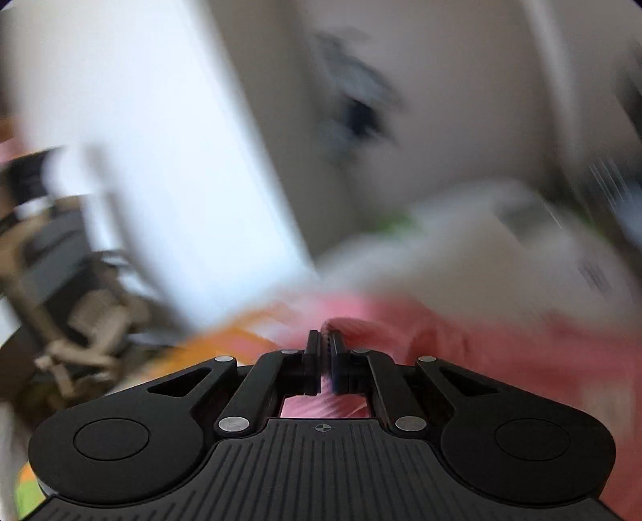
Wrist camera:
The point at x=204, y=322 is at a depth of 1.109 m.
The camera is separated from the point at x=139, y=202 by 0.857 m.
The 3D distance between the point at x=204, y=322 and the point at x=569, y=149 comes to 1.556 m.
